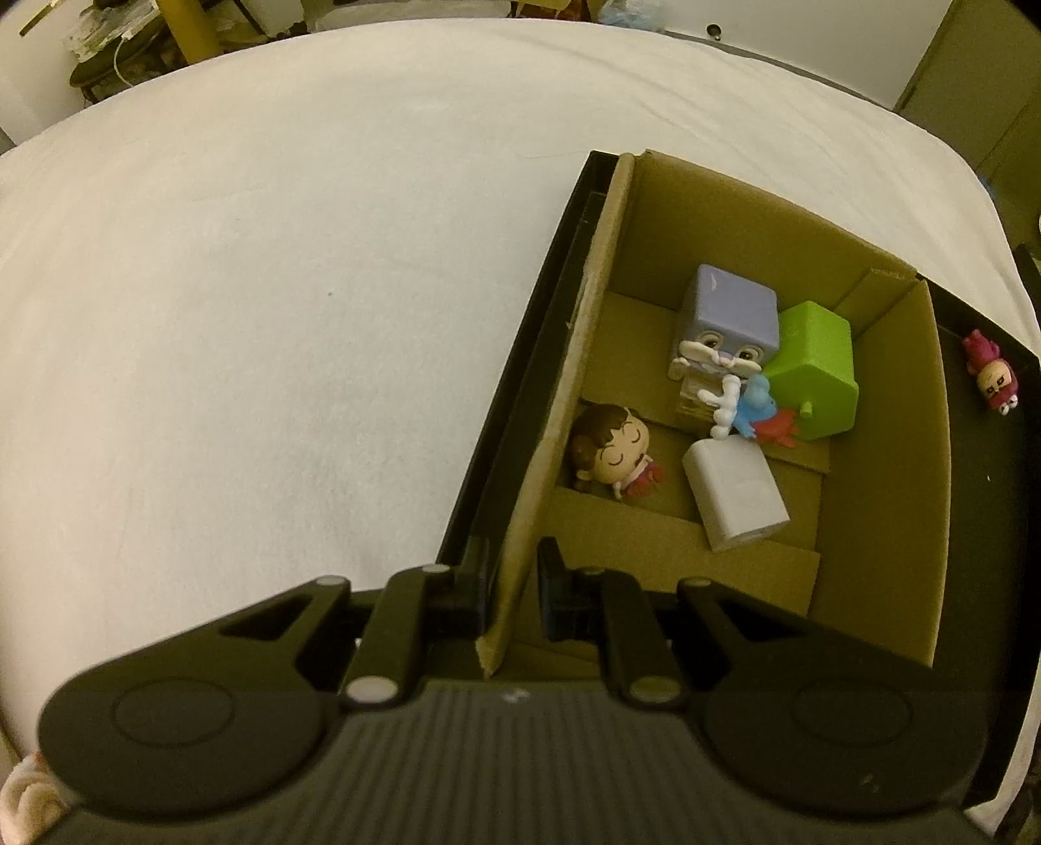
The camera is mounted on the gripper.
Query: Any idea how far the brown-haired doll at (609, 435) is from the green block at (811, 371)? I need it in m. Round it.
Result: Straight line: 0.09 meters.
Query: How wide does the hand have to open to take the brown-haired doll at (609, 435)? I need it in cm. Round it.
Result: I'd estimate 3 centimeters.
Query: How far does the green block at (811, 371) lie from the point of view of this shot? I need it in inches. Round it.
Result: Estimated at 7 inches.
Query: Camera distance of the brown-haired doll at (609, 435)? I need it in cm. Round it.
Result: Close to 18 centimeters.
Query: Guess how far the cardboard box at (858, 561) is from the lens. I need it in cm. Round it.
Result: Roughly 15 centimeters from the viewpoint.
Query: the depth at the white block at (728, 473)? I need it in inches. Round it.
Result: I'd say 7 inches.
